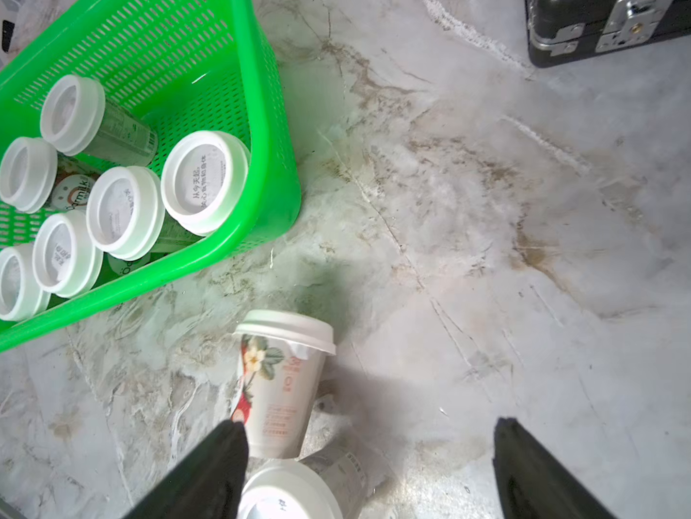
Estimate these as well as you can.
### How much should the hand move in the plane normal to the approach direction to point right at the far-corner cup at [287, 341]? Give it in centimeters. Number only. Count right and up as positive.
(-5.1, -4.6)

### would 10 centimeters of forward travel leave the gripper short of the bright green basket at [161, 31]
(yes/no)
yes

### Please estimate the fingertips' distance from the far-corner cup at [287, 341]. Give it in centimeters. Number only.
11.3

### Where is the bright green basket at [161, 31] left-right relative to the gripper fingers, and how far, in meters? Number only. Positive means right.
-0.205

